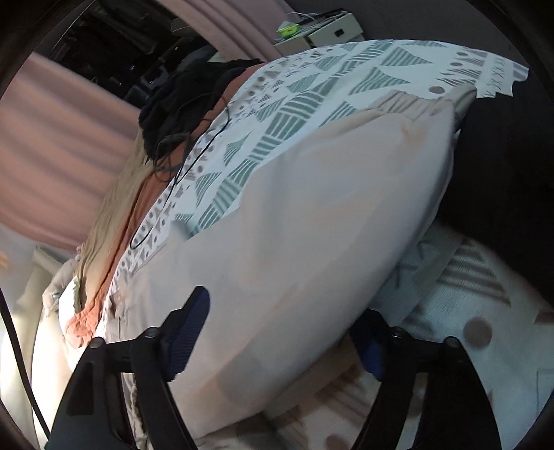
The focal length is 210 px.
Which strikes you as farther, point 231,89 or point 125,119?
point 125,119

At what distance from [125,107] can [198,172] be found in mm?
1127

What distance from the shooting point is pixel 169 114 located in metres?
0.565

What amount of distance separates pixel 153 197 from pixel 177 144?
16.9 cm

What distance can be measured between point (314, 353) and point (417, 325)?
0.175 feet

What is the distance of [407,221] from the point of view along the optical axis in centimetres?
8.8

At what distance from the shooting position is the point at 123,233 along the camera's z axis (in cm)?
64.3

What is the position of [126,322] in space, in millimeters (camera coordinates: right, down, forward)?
(-285, 169, 320)

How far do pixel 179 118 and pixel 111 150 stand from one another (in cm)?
87.1

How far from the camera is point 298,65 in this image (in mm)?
332

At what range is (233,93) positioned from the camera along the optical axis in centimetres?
50.3

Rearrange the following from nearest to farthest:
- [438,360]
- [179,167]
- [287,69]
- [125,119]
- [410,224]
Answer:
[438,360] < [410,224] < [287,69] < [179,167] < [125,119]

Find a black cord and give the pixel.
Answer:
(199, 157)

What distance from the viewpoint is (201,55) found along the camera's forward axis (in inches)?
39.83

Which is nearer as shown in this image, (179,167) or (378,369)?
(378,369)

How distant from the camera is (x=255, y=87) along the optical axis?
419 mm

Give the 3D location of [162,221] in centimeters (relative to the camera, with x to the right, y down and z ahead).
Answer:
(-23.7, -2.3, 41.2)

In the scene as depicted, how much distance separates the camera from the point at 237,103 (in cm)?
43.5
